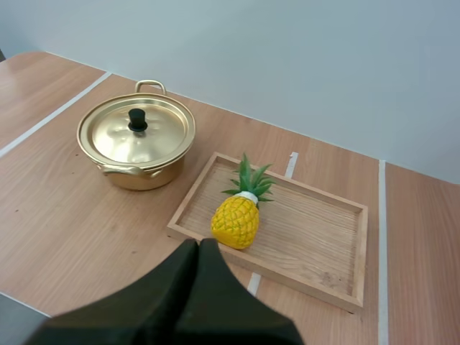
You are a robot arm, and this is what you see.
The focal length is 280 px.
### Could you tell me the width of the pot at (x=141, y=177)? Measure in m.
Close to 0.166 m.

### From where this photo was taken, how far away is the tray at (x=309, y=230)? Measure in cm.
About 40.9 cm.

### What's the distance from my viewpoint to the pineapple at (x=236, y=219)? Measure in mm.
Somewhere near 341 mm.

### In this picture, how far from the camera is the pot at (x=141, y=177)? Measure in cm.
The pot at (x=141, y=177) sits about 37.1 cm away.

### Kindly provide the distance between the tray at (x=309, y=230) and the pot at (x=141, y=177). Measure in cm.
Straight line: 24.8 cm.

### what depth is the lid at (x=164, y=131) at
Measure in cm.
41.7 cm, roughly.

